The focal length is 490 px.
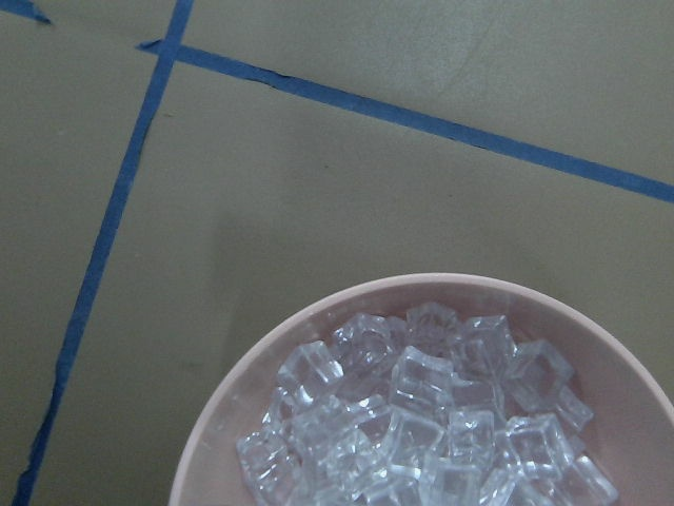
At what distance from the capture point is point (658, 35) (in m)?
0.291

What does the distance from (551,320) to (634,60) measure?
0.627 feet

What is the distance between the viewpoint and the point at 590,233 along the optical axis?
284 millimetres

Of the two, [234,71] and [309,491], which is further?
[234,71]

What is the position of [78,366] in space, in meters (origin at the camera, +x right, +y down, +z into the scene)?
(-0.149, 0.066, 0.280)

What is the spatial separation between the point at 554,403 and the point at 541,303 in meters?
0.066

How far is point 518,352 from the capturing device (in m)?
0.224

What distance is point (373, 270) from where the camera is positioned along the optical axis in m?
0.282

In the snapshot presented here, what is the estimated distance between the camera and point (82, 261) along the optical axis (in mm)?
283

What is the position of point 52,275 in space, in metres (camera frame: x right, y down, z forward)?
(-0.166, 0.014, 0.283)

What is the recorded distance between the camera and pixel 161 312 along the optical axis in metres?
0.281

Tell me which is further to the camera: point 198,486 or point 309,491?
point 309,491

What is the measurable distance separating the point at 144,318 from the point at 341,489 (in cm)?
14.7

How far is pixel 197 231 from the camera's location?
284 mm

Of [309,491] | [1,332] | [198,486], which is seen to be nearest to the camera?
[198,486]

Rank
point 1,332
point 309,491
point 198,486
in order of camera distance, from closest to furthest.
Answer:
point 198,486, point 309,491, point 1,332

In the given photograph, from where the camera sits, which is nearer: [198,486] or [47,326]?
[198,486]

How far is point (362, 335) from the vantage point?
23.3 cm

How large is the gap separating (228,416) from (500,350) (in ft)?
0.410

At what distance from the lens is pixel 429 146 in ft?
0.940

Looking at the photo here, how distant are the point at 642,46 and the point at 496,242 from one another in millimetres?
148

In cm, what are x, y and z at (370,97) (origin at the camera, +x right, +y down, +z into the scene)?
(1.9, -9.1, 28.8)

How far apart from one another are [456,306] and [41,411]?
0.240 metres
